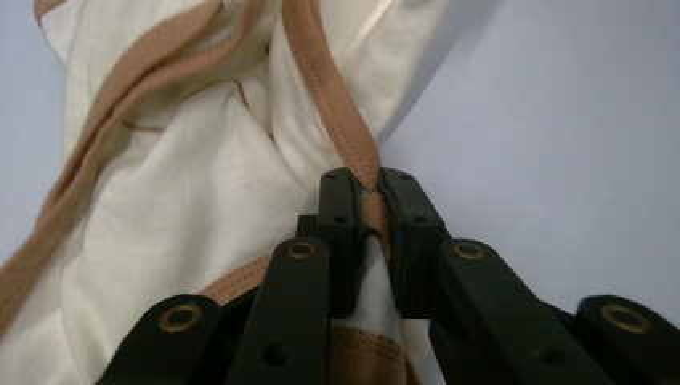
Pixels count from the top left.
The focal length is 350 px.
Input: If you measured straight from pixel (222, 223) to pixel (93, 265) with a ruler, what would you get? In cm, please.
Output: 3.6 cm
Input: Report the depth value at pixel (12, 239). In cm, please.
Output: 12.3 cm
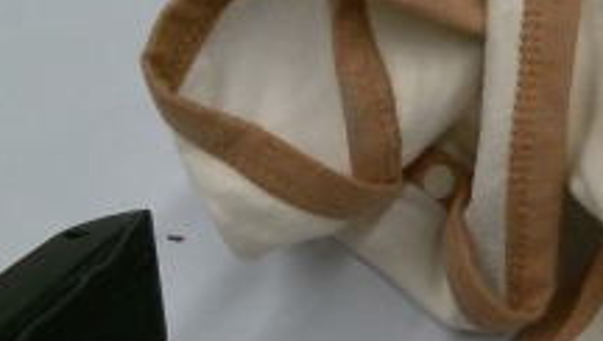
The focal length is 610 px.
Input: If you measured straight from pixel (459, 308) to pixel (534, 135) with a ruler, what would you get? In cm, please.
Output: 4.2 cm
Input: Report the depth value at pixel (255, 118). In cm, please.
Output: 13.2 cm
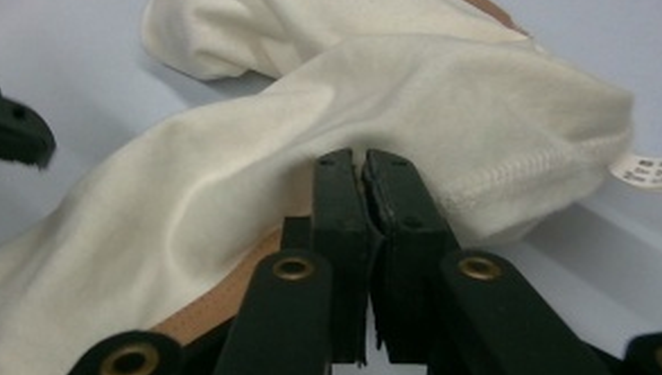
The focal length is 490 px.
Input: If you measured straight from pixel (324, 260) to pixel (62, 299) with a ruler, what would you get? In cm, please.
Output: 7.8 cm
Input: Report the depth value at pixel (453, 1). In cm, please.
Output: 15.5 cm
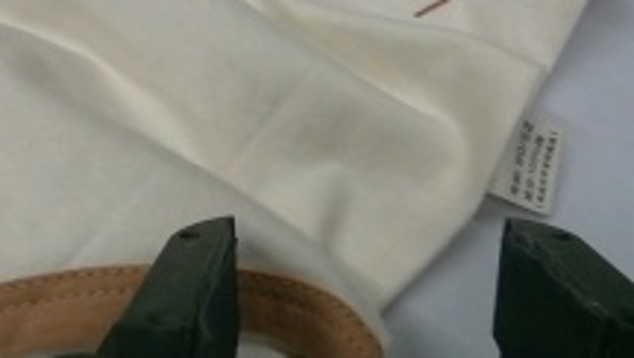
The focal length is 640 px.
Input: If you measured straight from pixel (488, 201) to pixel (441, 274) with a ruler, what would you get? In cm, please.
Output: 2.0 cm
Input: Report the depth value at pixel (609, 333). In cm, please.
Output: 6.8 cm
